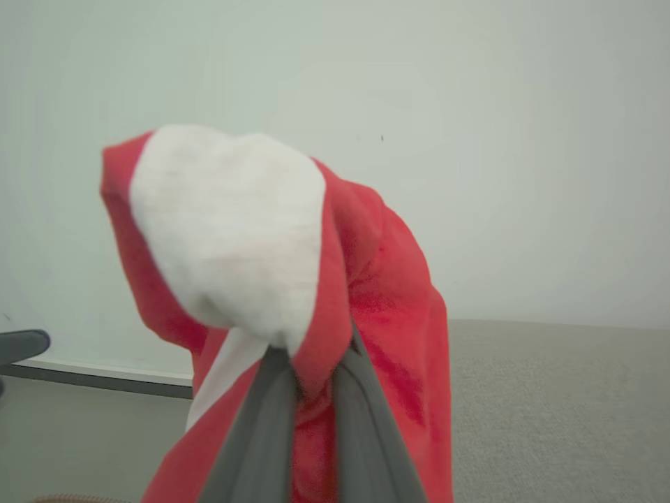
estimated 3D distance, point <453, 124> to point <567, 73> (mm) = 175
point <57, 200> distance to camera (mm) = 668
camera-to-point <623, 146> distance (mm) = 546
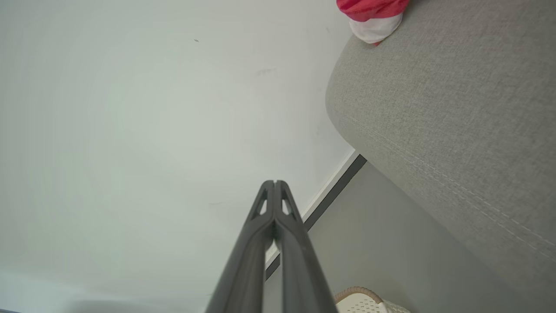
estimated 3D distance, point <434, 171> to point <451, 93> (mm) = 68
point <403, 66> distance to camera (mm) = 227
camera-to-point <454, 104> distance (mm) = 168
